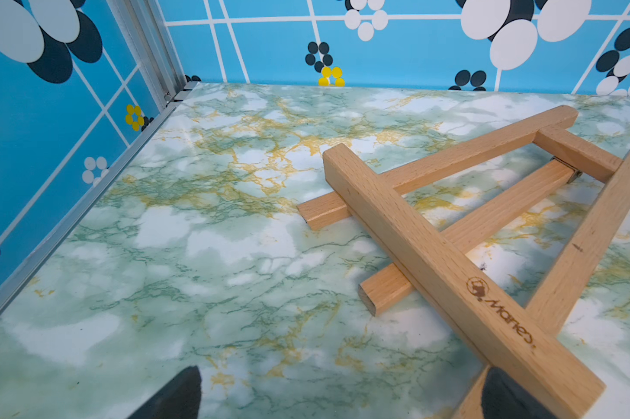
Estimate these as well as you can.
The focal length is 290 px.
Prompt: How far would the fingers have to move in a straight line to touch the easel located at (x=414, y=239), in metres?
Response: 0.096 metres.

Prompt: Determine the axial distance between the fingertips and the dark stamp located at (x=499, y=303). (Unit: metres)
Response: 0.049 metres.

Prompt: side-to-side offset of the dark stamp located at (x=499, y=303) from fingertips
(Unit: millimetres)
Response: 82 millimetres right.

